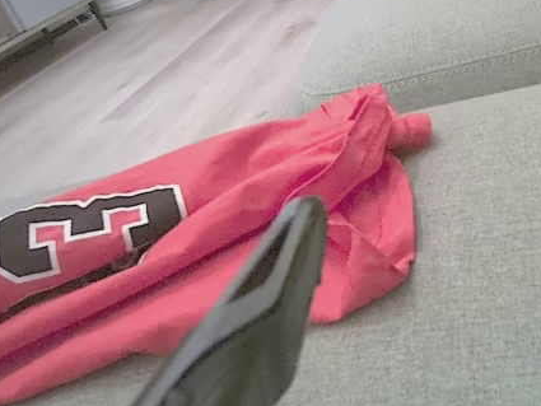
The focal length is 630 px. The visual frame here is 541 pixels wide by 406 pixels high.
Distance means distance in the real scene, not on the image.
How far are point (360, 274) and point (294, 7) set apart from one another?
222.4cm

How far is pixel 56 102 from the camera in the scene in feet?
7.50

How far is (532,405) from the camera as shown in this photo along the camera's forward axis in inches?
6.80

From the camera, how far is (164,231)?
0.32m

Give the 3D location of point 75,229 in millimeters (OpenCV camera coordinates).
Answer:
(-86, 11, 322)

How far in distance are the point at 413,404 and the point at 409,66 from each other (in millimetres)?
421

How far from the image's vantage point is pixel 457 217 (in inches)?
10.23

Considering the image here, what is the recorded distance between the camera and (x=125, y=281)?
0.979ft

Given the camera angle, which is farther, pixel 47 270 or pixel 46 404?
pixel 47 270

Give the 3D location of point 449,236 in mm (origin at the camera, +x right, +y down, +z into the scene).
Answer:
(72, 14, 250)

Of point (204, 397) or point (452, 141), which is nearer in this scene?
point (204, 397)

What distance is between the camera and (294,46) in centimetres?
191.0

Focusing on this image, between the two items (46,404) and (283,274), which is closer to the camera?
(283,274)

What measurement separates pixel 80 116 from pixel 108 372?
185.6 cm

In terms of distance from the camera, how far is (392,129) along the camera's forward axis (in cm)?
32.2

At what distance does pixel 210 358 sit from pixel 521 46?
1.681 feet

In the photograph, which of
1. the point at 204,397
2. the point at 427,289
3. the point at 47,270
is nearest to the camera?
the point at 204,397

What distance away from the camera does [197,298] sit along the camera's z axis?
0.27m

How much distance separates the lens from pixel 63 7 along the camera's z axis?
2.89 meters

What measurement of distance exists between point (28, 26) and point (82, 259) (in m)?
2.65

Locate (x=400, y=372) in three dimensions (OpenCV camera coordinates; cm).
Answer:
(4.2, 5.5, 20.4)

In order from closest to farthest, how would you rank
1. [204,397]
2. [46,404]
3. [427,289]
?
[204,397] → [427,289] → [46,404]

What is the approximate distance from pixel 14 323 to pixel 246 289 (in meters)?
0.24
